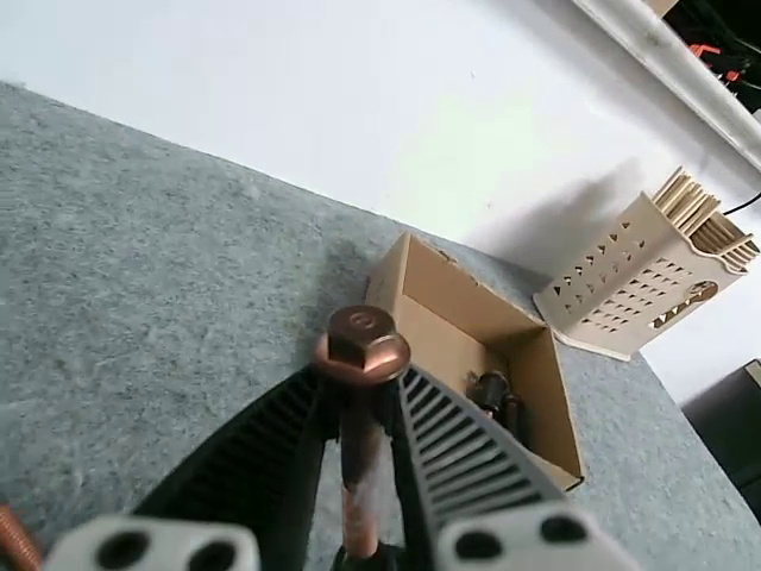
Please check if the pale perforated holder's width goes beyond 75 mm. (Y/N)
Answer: Y.
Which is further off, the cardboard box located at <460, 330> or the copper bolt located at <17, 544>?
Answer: The cardboard box is further away.
